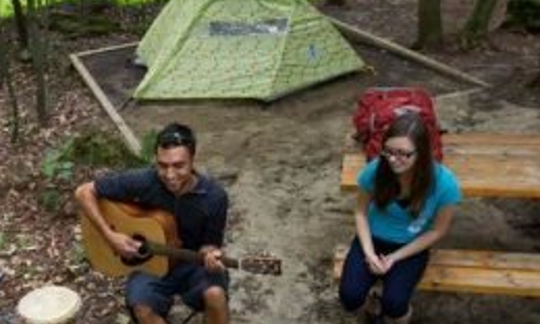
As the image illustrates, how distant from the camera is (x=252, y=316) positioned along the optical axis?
156 inches

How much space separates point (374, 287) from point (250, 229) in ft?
4.14

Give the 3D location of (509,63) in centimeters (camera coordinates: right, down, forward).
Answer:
(302, -122, 830)

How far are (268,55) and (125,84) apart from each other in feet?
6.63

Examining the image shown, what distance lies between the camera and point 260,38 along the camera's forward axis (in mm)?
7869

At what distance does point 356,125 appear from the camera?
4.39 m

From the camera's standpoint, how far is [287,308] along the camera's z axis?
404 centimetres

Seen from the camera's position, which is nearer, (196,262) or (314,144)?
(196,262)

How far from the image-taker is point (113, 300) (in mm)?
4089

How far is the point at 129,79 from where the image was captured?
8.53 meters

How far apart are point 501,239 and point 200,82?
4.33 meters

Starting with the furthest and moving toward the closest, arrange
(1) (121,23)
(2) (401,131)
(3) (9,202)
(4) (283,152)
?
(1) (121,23) > (4) (283,152) > (3) (9,202) > (2) (401,131)

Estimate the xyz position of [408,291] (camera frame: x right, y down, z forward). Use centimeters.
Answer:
(76, 73, 348)

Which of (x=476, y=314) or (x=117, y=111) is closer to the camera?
(x=476, y=314)

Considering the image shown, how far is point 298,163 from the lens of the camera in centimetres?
600

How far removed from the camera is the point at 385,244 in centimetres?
360

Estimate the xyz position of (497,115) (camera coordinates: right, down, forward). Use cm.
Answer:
(234, -46, 672)

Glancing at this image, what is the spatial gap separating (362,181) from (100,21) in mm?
8690

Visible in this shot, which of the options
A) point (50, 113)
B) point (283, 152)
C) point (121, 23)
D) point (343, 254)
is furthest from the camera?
point (121, 23)

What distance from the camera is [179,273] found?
3.33 m

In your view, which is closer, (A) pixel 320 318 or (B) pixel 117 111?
(A) pixel 320 318

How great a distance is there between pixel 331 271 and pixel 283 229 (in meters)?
0.65

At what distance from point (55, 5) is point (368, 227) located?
11.0 m
